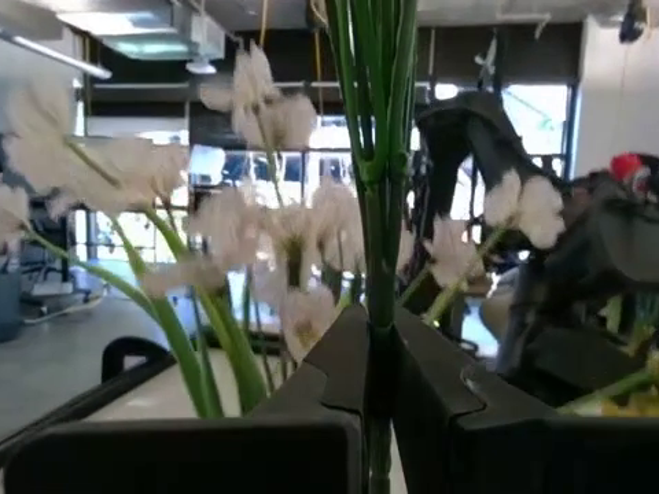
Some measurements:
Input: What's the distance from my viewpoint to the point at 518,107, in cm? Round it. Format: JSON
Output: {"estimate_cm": 379}
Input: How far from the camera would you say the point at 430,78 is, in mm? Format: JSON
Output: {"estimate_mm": 4167}
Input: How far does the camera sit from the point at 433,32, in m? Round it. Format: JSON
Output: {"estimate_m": 4.17}
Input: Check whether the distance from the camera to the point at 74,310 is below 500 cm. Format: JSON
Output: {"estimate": true}
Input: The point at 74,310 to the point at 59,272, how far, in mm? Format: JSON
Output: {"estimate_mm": 623}
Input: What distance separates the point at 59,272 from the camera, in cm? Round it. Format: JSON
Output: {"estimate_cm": 418}
